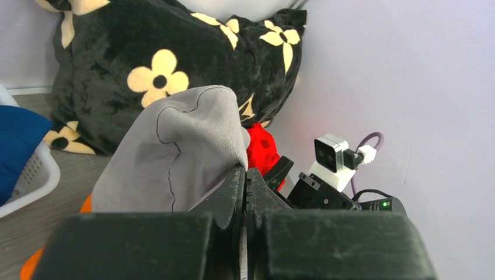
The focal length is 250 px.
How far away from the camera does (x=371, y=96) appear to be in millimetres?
685

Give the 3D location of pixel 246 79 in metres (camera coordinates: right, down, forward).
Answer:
(-0.002, -0.145, 0.590)

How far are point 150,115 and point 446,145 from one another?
69.0 centimetres

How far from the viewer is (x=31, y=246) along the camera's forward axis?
0.420 m

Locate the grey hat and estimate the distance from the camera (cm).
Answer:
(175, 152), 17.2 cm

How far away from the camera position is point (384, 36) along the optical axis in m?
0.632

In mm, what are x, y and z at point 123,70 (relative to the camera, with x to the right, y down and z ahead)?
(-210, -121, 425)

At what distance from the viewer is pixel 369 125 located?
2.313ft

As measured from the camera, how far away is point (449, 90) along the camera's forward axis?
57.1 centimetres

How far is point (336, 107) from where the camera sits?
29.83 inches

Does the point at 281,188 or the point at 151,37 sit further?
the point at 281,188

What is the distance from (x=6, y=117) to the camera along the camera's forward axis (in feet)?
1.256

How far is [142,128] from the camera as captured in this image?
0.583ft

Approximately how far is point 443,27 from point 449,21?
1.5cm

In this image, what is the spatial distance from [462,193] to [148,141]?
73.1cm

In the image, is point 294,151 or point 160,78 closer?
point 160,78

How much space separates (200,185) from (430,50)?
2.171 feet

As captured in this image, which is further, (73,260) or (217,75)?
(217,75)
